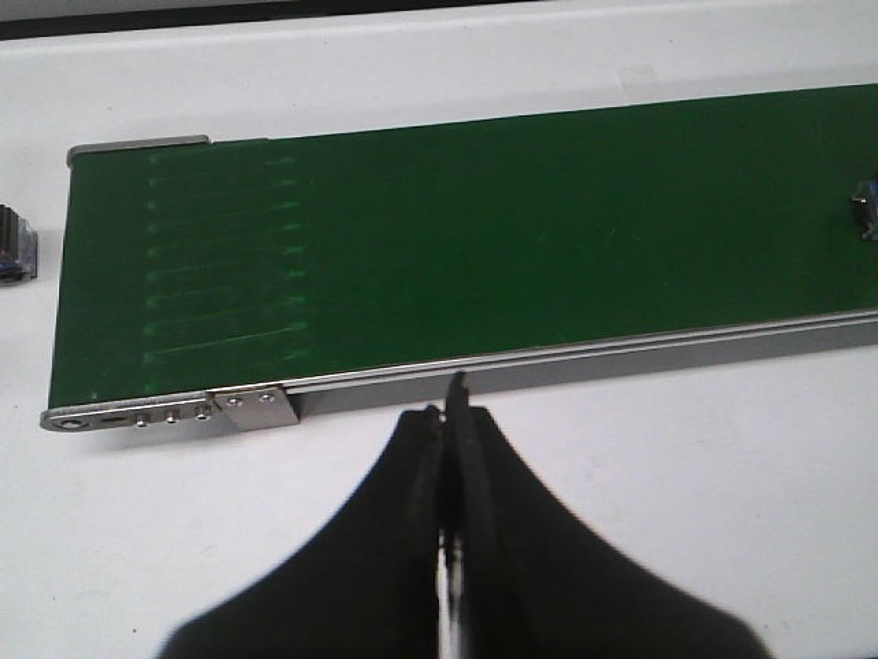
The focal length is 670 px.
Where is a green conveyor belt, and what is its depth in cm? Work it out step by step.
Location: (257, 260)
Endpoints: (61, 281), (850, 208)
Span in the image = √((850 - 61)² + (281 - 208)²) = 792 px
Real span ≈ 43.7 cm
Depth = focal length · real span / span in the image = 670 · 43.7 / 792 = 37.0 cm
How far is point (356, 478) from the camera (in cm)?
38.5
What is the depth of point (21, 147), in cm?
46.6
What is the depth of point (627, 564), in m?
0.061
